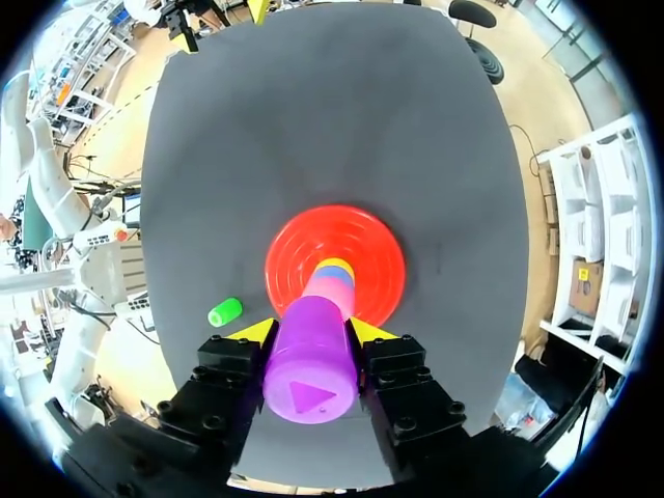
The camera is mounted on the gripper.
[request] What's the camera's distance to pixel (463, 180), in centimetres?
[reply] 24.1 centimetres
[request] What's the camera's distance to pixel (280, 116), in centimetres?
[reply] 27.4 centimetres
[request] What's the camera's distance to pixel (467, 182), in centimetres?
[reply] 24.1 centimetres
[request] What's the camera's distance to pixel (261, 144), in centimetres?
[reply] 27.9 centimetres
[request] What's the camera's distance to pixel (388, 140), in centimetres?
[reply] 25.5 centimetres
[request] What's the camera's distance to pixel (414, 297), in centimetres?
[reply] 25.8 centimetres
